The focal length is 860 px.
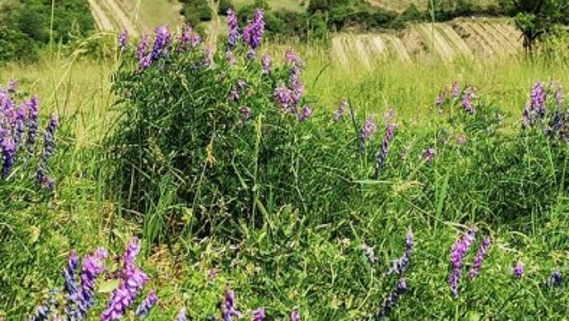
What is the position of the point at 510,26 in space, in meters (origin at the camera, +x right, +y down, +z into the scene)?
(15.91, -9.40, 59.37)

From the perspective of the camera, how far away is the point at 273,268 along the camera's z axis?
2.99m

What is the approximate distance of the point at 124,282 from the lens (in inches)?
77.3

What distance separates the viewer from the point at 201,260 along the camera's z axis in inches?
128

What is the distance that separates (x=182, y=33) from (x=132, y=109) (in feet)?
1.41

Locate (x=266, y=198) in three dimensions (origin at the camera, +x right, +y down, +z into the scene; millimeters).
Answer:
(-73, 159, 3648)

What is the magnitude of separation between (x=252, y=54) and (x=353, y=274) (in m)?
1.58

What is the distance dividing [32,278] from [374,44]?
8.81 metres

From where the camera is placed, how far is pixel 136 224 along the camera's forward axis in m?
3.77

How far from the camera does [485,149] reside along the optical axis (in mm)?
4025

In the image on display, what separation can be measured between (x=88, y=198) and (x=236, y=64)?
34.6 inches

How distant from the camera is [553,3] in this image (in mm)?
59886

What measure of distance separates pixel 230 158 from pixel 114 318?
5.93ft

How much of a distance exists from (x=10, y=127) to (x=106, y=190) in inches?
26.6

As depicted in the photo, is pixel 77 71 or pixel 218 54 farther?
pixel 77 71

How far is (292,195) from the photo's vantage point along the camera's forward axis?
3.58 meters

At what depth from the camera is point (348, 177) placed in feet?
12.1

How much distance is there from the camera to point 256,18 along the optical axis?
4.06 meters

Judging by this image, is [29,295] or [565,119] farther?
[565,119]

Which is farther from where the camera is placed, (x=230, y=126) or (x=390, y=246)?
(x=230, y=126)

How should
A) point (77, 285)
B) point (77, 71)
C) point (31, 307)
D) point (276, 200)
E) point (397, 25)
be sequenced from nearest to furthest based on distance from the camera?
point (77, 285) < point (31, 307) < point (276, 200) < point (77, 71) < point (397, 25)

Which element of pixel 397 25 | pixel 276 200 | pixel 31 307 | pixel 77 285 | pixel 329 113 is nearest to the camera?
pixel 77 285

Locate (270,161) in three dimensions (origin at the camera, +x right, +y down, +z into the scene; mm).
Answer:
(-56, 2, 3680)
